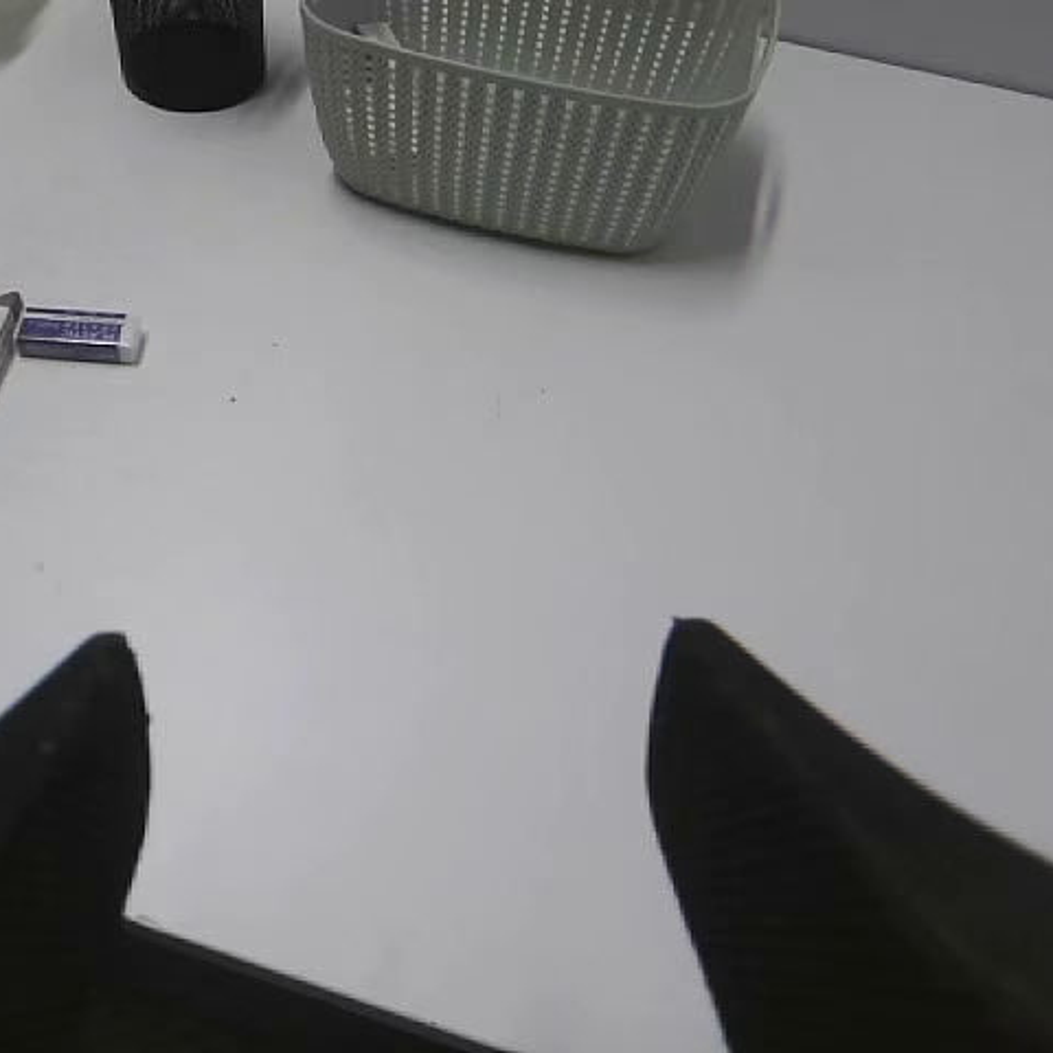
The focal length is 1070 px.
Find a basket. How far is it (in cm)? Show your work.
Location: (525, 134)
Edges: (319, 128), (742, 128)
Size in pixels = 742 - 319 = 423 px
Physical size ≈ 19.0 cm
Depth = focal length * physical size / size in pixels = 1070 * 19.0 / 423 = 48.1 cm
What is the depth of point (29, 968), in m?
0.087
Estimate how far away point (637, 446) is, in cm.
44.0
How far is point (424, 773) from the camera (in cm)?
35.0
